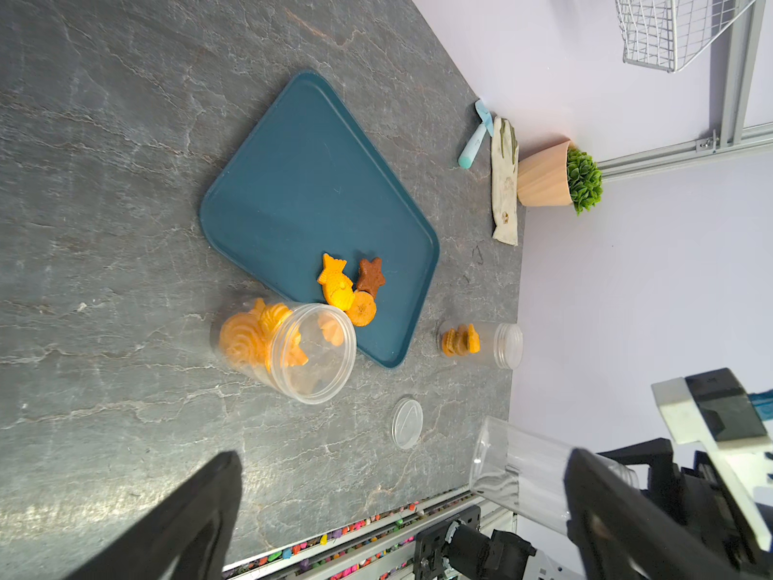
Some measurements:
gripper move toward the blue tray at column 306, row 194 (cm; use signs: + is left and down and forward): 9.6, -1.2, 29.4
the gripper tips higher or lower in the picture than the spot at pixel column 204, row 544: higher
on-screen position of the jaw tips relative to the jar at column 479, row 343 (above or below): below
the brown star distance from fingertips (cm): 31.1
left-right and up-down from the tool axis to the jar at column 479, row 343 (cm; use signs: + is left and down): -13.1, 21.3
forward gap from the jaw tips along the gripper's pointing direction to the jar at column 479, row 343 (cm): 34.9
